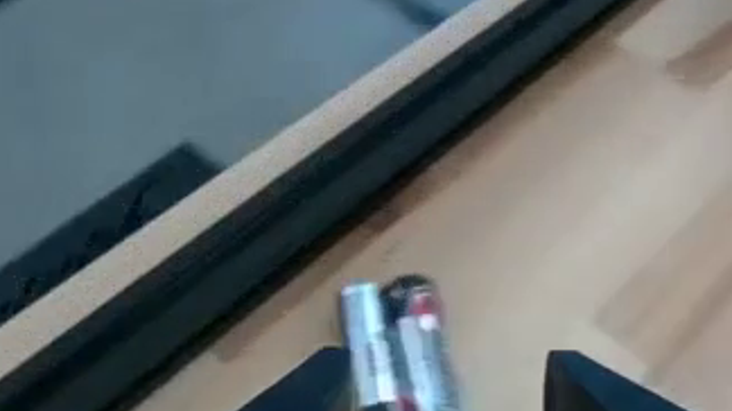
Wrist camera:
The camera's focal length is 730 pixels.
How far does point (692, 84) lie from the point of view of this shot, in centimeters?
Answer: 28.3cm, roughly.
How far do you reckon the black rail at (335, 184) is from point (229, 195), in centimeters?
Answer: Looks like 3.2cm.
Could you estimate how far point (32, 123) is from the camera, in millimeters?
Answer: I'd estimate 1364mm.
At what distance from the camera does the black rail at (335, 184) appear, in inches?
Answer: It's roughly 8.8in from the lens.
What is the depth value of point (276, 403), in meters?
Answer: Depth: 0.083m.
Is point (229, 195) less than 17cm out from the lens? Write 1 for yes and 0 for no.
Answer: 0
